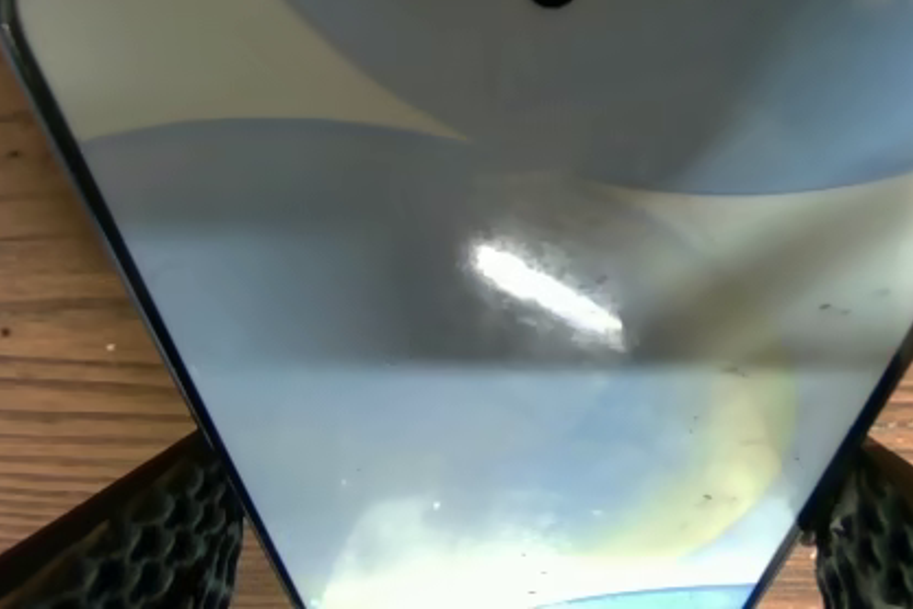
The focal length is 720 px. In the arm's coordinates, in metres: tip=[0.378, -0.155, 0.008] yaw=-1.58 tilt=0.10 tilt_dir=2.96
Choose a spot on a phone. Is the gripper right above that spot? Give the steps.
Phone: at (625, 316)
Spot straight below the gripper: (496, 468)
Offset right in the picture ≈ 0.014 m
Offset up in the picture ≈ 0.029 m
Picture right, in the arm's axes = (cos(yaw), sin(yaw)) = (cos(-1.58), sin(-1.58)) = (-0.009, -1.000)
Picture up, in the arm's axes = (-sin(yaw), cos(yaw)) = (1.000, -0.009)
Move = offset right * picture right + offset up * picture up = 0.014 * (-0.009, -1.000) + 0.029 * (1.000, -0.009) = (0.029, -0.014) m
New position = tip + move = (0.378, -0.155) + (0.029, -0.014) = (0.407, -0.169) m
Length of the move = sqrt(0.029^2 + (-0.014)^2) = 0.032 m
Lined up (within 0.02 m)? 0.032 >= 0.02, so no
